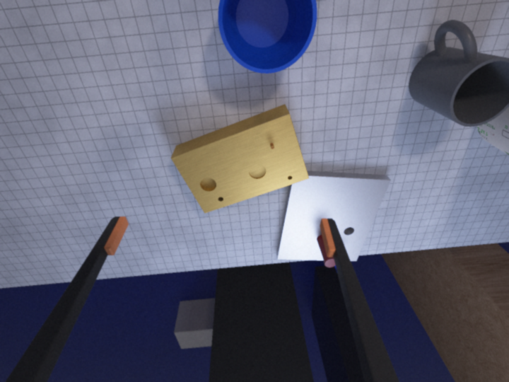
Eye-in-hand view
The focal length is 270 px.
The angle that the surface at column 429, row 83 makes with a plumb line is 0 deg.
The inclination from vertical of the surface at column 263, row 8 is 90 deg.
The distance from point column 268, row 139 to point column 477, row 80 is 0.24 m.
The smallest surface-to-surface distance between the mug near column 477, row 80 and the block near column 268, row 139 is 0.15 m.
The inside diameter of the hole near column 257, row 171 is 0.02 m.
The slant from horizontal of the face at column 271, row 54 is 74 deg.
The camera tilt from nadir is 34 deg.
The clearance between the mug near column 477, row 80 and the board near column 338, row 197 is 0.11 m.
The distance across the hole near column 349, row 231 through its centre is 0.02 m.
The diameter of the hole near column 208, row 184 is 0.02 m.
